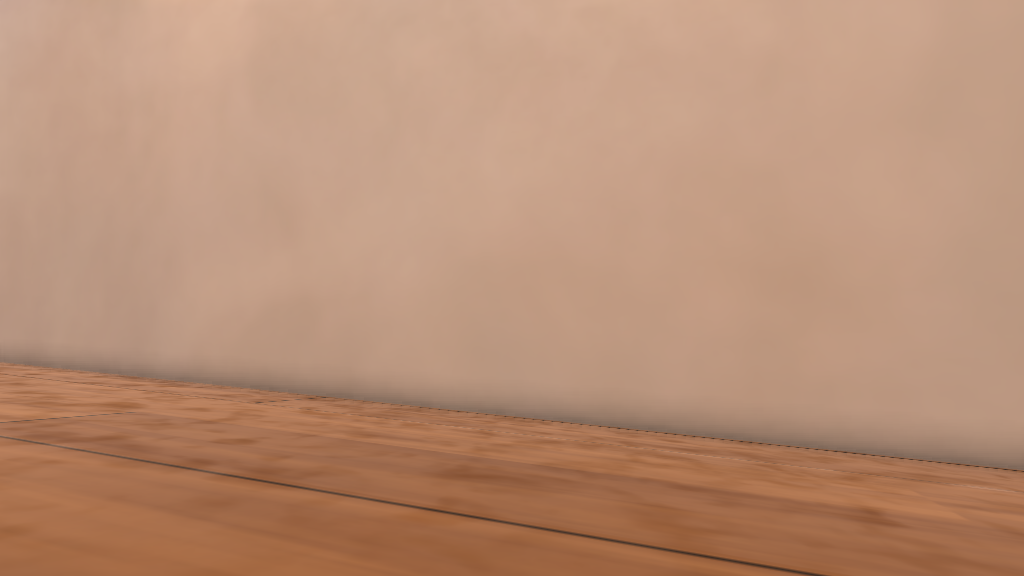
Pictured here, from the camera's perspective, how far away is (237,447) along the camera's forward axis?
344mm

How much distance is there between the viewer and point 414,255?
71.4 cm

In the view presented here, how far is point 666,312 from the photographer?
60.6cm

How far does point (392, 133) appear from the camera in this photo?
0.752 metres

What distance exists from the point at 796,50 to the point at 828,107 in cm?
7.7

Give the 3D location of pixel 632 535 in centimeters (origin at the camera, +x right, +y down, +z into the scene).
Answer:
(5.0, 10.2, 22.2)

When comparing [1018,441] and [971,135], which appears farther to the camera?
[971,135]

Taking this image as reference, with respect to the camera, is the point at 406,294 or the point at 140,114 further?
the point at 140,114

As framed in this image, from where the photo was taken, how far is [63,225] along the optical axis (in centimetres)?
93.0

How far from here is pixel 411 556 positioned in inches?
7.18

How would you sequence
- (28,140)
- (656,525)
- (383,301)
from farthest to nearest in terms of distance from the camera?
(28,140) > (383,301) > (656,525)

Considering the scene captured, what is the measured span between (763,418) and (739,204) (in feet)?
0.766

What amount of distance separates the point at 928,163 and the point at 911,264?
0.107 meters

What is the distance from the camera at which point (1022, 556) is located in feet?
0.757

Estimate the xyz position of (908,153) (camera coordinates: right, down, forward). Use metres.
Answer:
(0.412, -0.140, 0.556)

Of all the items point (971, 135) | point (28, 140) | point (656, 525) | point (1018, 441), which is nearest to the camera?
point (656, 525)

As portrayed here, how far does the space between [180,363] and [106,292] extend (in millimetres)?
206

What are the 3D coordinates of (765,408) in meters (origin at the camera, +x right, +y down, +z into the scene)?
(0.266, 0.126, 0.562)

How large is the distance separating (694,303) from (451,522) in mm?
448

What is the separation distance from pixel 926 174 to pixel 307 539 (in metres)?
0.646

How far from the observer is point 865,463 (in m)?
0.464

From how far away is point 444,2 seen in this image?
0.758m

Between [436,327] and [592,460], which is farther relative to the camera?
[436,327]
